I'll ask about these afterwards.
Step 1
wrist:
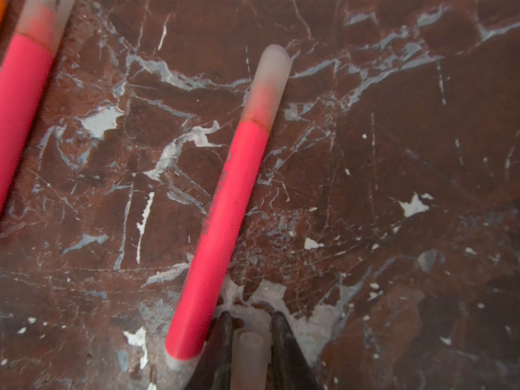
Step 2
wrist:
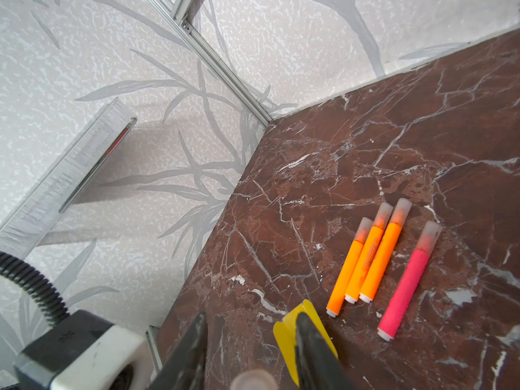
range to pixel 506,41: 13 in
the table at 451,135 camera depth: 12 in
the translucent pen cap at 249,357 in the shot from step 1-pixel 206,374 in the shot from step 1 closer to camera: pixel 206,374 in the shot from step 1
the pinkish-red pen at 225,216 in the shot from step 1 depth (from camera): 4 in
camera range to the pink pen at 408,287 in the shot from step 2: 10 in
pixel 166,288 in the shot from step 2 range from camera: 25 in
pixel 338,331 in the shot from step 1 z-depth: 4 in
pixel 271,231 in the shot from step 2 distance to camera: 18 in
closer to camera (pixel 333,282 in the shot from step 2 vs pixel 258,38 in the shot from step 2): pixel 333,282 in the shot from step 2
